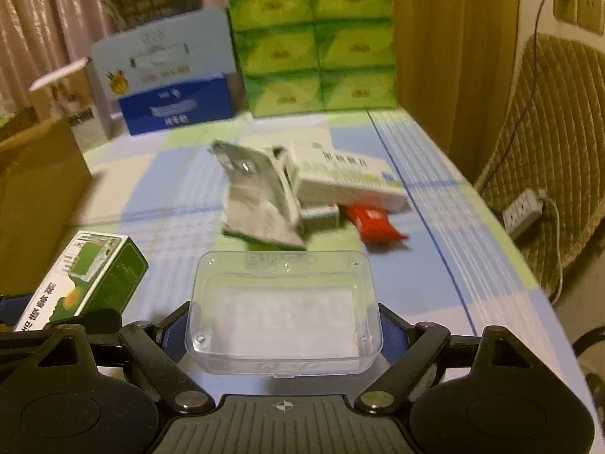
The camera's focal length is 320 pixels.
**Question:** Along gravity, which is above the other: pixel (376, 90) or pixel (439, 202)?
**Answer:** pixel (376, 90)

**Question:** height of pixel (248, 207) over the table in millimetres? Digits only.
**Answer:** 44

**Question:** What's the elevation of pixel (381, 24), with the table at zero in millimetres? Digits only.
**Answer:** 162

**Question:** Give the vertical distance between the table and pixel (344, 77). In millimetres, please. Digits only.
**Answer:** 67

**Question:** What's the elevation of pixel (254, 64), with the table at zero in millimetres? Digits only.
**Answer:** 104

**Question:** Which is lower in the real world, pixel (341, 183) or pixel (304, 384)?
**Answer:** pixel (304, 384)

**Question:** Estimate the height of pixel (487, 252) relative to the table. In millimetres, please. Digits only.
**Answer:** 0

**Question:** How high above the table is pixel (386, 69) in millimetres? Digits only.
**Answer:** 81

